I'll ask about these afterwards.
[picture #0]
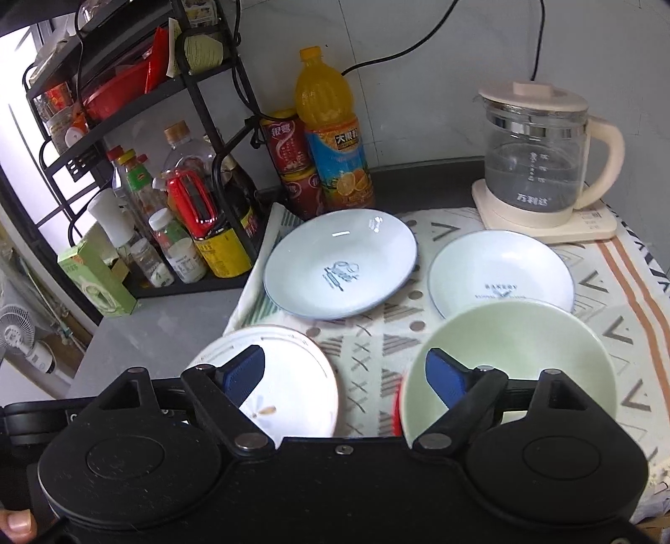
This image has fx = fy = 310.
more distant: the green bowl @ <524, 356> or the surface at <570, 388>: green bowl @ <524, 356>
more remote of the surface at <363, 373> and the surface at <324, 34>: surface at <324, 34>
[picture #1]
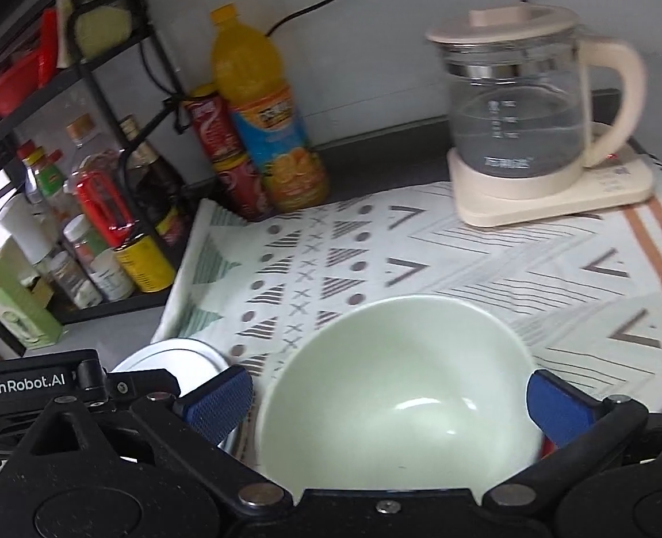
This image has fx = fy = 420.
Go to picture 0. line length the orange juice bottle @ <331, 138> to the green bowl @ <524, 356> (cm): 36
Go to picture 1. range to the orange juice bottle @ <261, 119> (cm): 47
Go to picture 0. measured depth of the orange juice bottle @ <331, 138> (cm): 41
